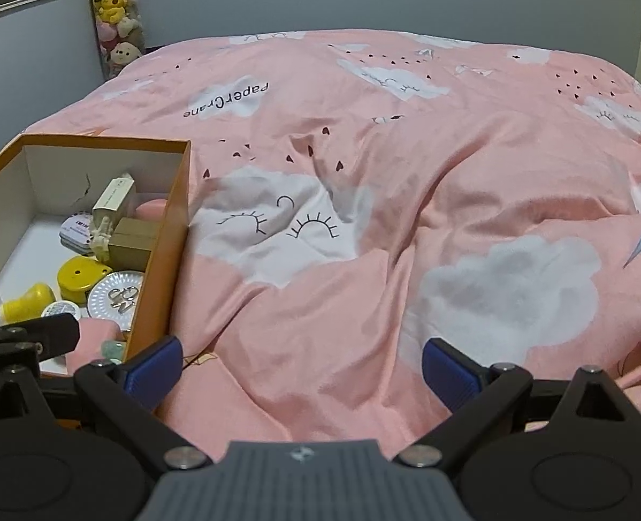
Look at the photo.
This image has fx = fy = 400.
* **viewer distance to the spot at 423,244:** 33.5 cm
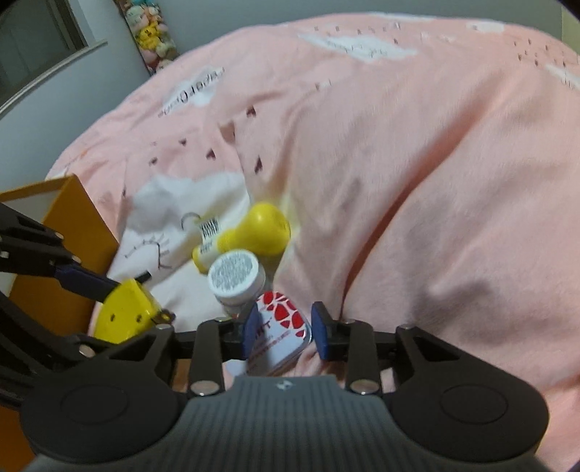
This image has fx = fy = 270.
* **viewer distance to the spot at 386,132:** 13.0 cm
